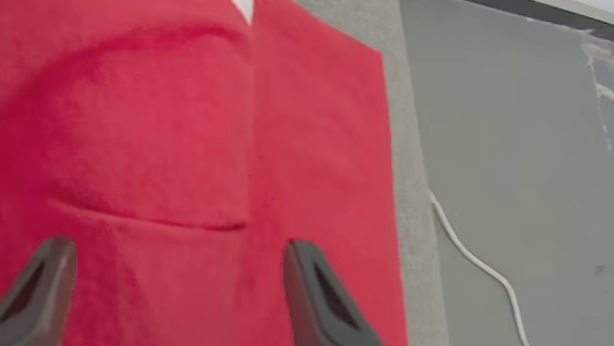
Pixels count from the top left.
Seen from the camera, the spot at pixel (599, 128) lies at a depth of 96.5 cm.
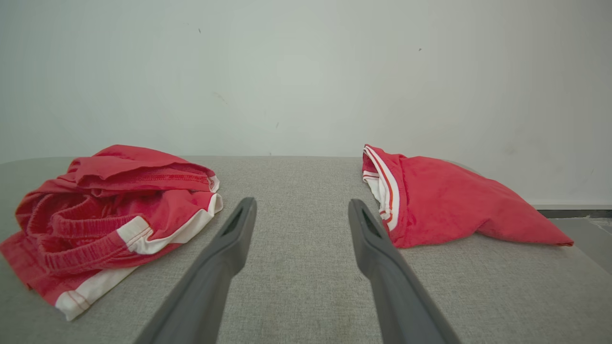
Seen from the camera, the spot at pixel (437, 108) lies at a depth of 64.2 cm.
